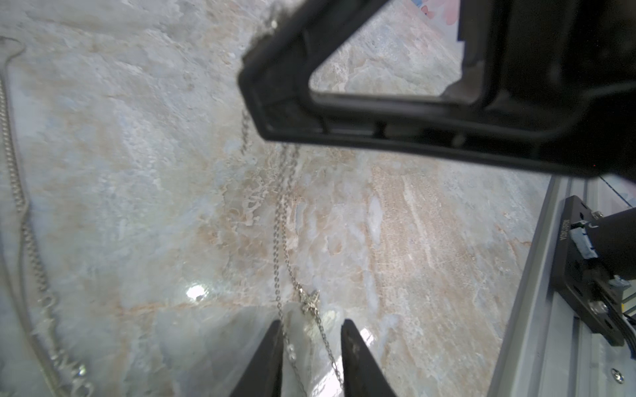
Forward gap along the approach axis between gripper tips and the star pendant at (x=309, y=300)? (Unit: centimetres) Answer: 2.3 cm ahead.
